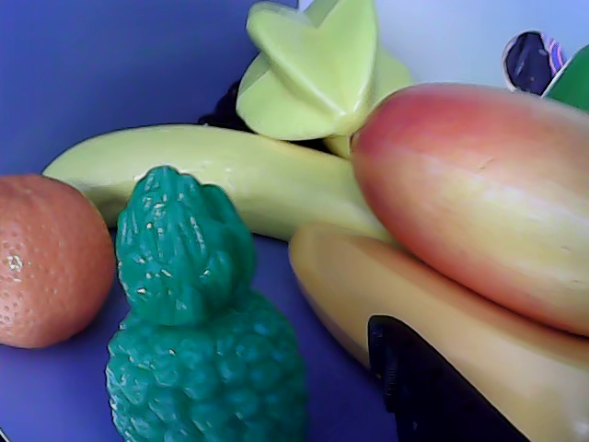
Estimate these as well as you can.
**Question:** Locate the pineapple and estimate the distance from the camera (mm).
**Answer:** x=198, y=322, 107 mm

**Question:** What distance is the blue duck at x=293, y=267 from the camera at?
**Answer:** I don't see the blue duck anywhere in the frame.

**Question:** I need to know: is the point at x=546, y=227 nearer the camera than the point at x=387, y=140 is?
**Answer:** Yes.

